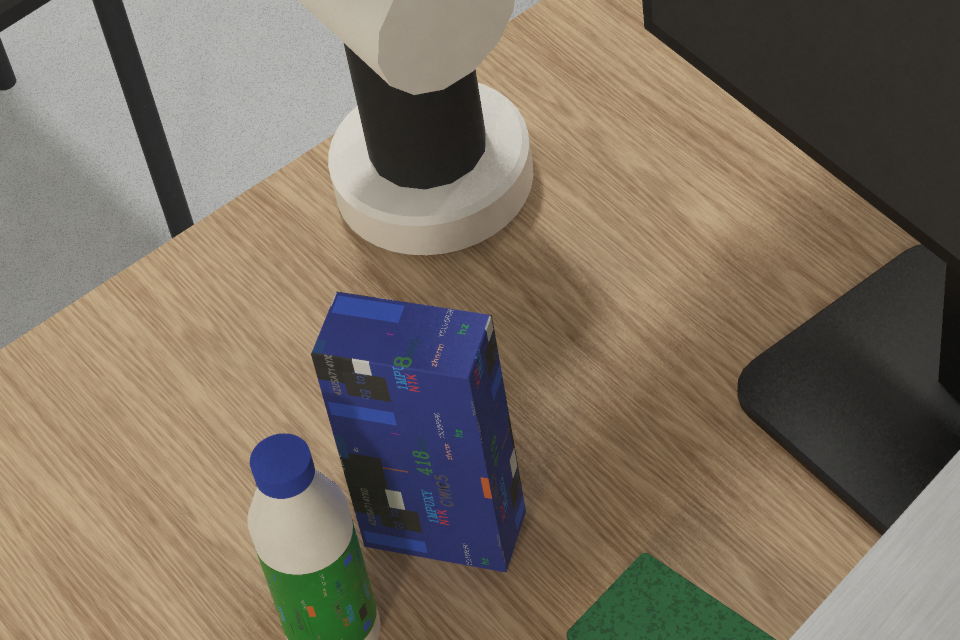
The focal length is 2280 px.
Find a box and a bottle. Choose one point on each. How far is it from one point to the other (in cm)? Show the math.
Box: pixel (422, 429), depth ~ 115.2 cm
Bottle: pixel (308, 546), depth ~ 112.7 cm
Gap in the image plane ~ 7.9 cm
Depth gap = 115.2 - 112.7 = 2.5 cm
Distance = sqrt(gap in the image plane**2 + depth gap**2) = sqrt(7.9**2 + 2.5**2) = 8.3 cm
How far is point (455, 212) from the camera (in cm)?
136.4
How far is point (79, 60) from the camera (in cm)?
274.2
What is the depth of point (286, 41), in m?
2.722
